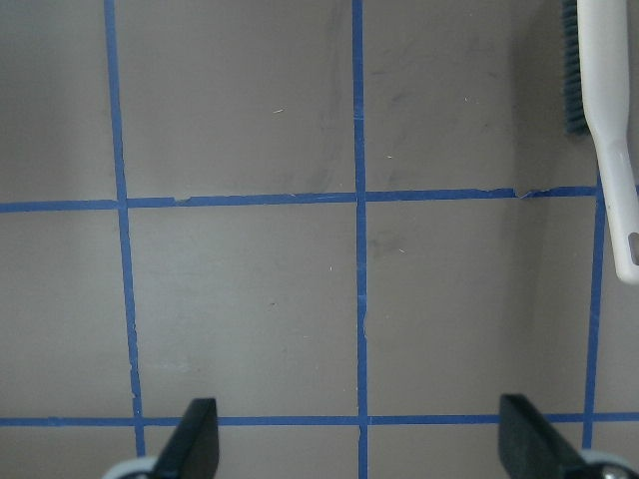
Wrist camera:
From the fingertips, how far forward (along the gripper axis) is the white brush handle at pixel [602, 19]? 0.250 m
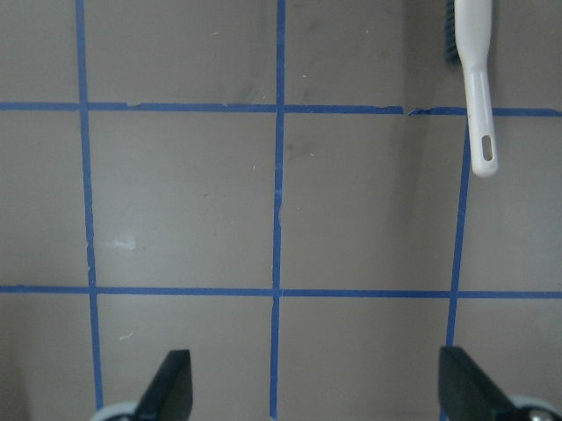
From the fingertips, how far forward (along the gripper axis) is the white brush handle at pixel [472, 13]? 0.307 m
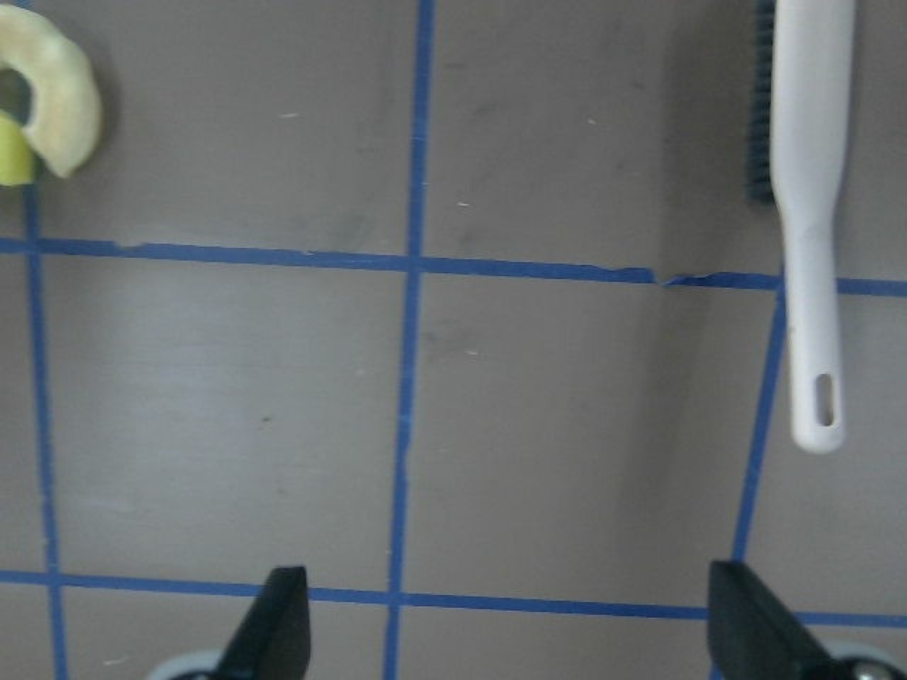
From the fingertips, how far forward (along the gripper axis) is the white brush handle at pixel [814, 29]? 0.197 m
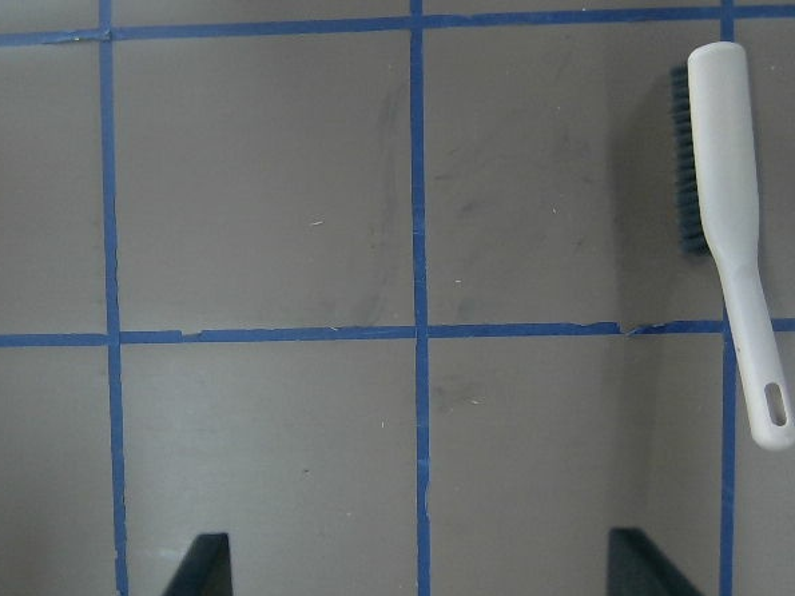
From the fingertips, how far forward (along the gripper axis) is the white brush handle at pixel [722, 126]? 0.275 m
